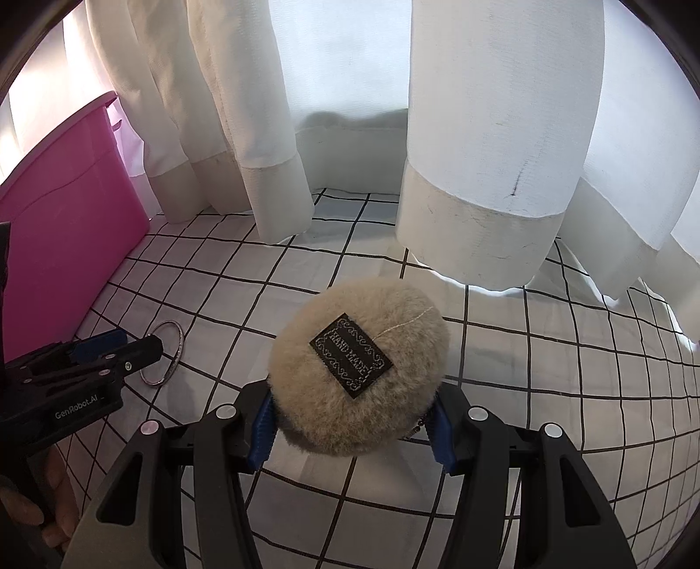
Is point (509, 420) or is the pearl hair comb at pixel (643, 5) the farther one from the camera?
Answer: not in frame
What's the z-distance of point (551, 150) from the camera, in centimetres? No need to be exact.
Answer: 8
I'd like the distance from the camera to the furry handmade pouch. Report lengths in centimetres. No need to be exact.
Answer: 8
